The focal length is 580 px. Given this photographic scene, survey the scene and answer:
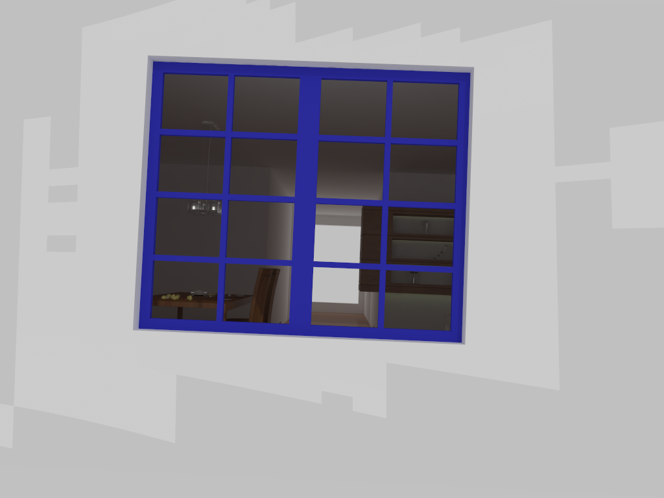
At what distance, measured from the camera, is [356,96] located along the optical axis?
4.72 meters

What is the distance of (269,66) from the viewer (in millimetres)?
3077

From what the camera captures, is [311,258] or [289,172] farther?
[289,172]

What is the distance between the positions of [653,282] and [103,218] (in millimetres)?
2835

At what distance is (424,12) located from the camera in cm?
299

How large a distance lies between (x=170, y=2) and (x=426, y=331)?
2.18m

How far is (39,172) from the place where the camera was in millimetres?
2988

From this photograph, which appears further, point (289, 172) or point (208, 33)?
point (289, 172)

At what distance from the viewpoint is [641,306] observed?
2.92 m

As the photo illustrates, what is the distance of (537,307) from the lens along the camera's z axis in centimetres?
292

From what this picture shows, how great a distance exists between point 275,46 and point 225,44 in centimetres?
26

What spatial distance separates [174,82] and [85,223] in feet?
6.47

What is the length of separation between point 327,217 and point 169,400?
12.0m

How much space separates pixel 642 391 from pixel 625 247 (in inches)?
28.9

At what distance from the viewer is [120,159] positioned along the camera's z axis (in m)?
2.98

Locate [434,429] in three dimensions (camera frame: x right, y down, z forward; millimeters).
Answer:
(516, 913, 2907)

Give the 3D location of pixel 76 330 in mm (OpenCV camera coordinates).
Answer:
(-1310, 418, 2953)

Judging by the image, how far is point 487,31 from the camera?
117 inches

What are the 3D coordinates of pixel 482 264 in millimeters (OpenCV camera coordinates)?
(766, 78, 2936)

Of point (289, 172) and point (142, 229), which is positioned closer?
point (142, 229)

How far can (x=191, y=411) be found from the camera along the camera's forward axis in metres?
2.93
